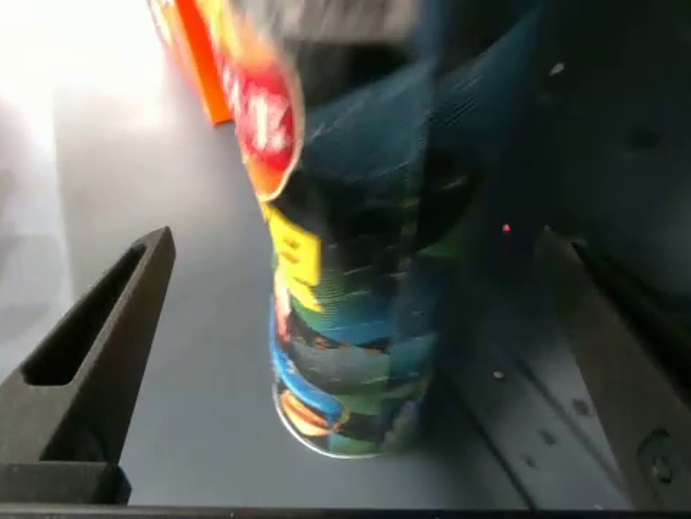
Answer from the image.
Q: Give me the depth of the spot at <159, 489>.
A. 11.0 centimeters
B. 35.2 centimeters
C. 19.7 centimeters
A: C
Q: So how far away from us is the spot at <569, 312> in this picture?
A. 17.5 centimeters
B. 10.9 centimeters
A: B
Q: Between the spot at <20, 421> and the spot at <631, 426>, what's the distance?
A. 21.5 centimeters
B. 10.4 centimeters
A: B
